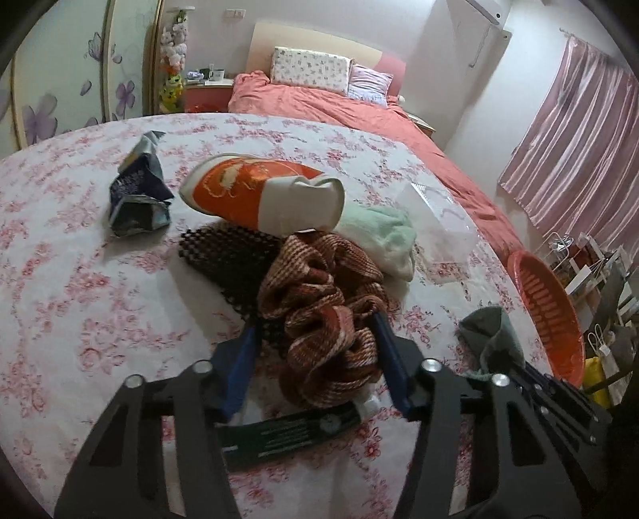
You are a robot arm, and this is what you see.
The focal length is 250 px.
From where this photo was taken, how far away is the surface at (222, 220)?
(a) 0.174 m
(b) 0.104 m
a
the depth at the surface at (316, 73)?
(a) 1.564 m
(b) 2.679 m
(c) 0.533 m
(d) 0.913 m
a
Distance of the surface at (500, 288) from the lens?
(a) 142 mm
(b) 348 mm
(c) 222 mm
c
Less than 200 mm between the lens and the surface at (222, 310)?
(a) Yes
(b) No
a
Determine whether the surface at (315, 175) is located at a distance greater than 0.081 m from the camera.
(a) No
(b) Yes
b
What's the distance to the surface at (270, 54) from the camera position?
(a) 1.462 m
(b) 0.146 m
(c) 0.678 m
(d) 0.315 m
a
